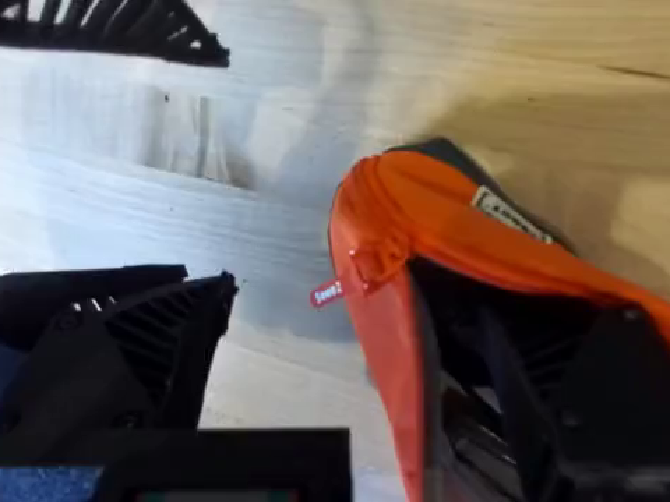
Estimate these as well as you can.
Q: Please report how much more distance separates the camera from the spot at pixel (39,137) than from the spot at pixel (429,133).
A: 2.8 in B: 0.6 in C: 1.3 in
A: A
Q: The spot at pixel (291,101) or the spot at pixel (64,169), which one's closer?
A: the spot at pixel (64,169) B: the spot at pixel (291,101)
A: B
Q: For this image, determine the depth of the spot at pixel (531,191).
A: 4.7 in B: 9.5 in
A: B
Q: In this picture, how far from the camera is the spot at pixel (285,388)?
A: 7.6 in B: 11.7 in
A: B
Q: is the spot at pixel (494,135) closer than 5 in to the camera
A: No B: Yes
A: A
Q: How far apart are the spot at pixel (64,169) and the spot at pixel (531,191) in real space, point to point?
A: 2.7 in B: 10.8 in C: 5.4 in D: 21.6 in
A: B
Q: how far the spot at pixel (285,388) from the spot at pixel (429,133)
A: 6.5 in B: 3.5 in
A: A
